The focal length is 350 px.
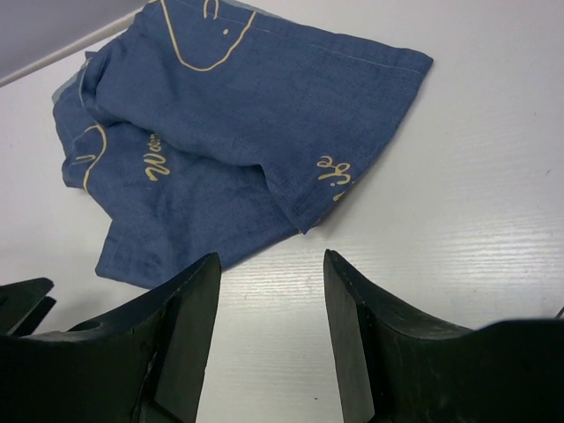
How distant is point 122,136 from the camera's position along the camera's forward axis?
44.6 cm

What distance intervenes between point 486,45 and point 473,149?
10.0 cm

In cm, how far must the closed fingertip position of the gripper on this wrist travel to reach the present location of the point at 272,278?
19.2

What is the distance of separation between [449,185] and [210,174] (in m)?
0.244

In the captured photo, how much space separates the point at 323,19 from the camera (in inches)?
15.15

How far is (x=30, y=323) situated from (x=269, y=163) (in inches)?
11.47

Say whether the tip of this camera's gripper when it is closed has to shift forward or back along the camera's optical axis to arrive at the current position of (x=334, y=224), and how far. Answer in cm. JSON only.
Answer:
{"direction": "forward", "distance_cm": 17.5}

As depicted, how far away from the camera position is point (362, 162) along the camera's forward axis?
1.051 ft

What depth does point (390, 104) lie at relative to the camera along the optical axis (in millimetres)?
326

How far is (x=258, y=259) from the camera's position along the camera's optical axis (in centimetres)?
34.7

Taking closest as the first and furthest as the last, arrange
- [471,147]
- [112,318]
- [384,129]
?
[112,318]
[471,147]
[384,129]

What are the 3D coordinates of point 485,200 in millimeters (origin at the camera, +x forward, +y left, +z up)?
(278, -162, 11)

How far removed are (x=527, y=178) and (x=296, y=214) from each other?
185 millimetres

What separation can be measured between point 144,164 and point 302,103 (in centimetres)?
19.4

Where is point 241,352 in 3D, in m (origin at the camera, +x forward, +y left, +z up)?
(0.332, 0.041, -0.132)

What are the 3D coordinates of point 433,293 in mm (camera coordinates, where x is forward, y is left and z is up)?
(277, -120, -63)

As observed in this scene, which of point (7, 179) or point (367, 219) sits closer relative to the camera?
point (367, 219)

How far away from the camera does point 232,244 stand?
1.170ft

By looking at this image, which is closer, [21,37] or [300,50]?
[300,50]

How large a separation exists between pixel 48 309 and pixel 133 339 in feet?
1.311

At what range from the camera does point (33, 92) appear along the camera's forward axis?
0.619 meters

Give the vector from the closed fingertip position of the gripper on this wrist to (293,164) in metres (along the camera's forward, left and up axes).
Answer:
(0.170, -0.014, 0.065)

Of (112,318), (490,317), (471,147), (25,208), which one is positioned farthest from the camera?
(25,208)

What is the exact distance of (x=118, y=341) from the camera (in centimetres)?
5.9

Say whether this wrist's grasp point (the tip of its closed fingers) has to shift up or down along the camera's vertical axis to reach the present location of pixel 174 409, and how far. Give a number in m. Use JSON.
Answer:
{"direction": "down", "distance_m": 0.029}

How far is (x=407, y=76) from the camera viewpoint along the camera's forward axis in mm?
323

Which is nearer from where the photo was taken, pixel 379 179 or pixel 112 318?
pixel 112 318
